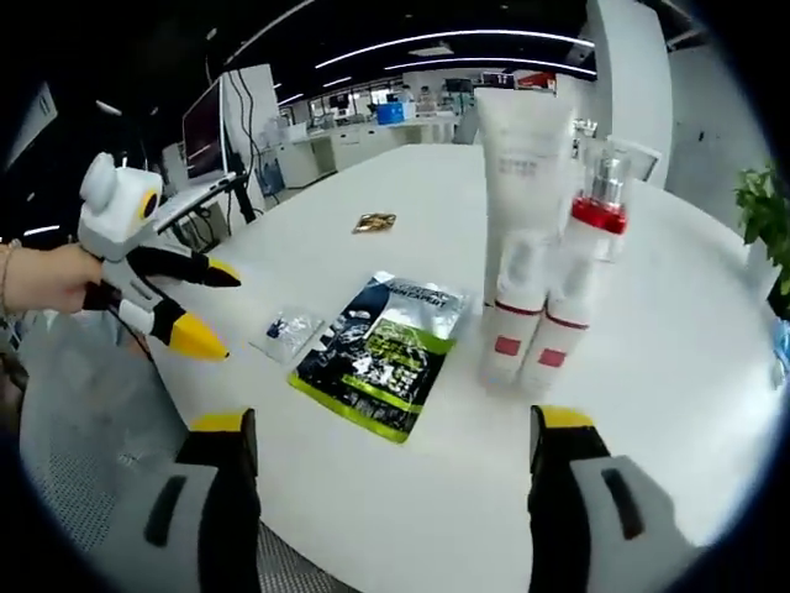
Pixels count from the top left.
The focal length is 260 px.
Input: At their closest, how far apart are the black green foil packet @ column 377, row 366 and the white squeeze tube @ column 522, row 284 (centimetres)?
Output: 3.3
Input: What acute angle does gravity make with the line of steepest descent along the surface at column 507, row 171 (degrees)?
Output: 7
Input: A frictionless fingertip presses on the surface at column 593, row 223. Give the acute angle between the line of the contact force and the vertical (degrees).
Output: 65
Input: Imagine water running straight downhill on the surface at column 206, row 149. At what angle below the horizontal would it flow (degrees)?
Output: 79
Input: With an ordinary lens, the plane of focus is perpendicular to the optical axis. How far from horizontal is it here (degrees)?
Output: 49
